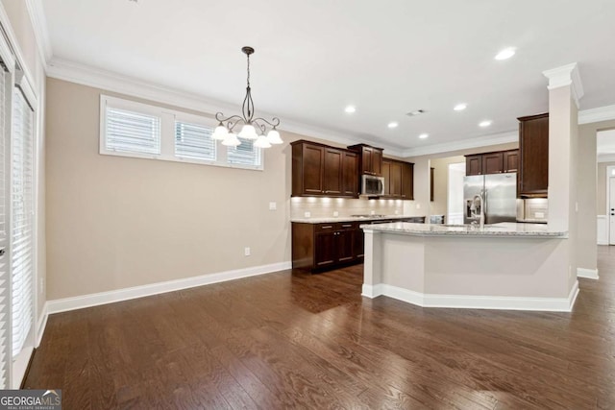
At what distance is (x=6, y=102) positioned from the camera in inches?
63.0

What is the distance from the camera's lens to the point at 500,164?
5.80 m

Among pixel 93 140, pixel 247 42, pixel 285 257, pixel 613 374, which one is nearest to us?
pixel 613 374

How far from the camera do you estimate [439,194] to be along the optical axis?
27.2 ft

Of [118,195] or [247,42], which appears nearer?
[247,42]

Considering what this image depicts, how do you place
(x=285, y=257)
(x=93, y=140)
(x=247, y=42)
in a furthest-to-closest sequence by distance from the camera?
(x=285, y=257)
(x=93, y=140)
(x=247, y=42)

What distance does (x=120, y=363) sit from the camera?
2.11 meters

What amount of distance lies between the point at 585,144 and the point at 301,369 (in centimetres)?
549

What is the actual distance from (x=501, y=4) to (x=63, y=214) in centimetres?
451

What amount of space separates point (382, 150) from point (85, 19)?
5.52m

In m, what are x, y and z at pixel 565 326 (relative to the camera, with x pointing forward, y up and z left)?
(2.71, -1.15, -2.44)

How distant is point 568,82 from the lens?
10.2 ft

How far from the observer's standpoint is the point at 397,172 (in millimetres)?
7230

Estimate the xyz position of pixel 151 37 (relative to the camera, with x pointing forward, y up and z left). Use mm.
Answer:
(2629, 1534, 1432)

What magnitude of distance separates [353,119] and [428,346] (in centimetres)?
382

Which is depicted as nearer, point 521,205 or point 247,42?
point 247,42

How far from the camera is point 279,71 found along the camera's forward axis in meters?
3.26

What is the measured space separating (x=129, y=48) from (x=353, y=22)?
7.14 ft

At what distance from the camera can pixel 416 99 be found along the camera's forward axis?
4.10 m

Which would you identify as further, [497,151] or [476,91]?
[497,151]

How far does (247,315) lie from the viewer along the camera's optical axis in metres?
3.02

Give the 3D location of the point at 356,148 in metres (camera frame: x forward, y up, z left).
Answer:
(6.12, 1.21, -1.06)

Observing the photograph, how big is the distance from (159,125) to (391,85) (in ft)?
10.0
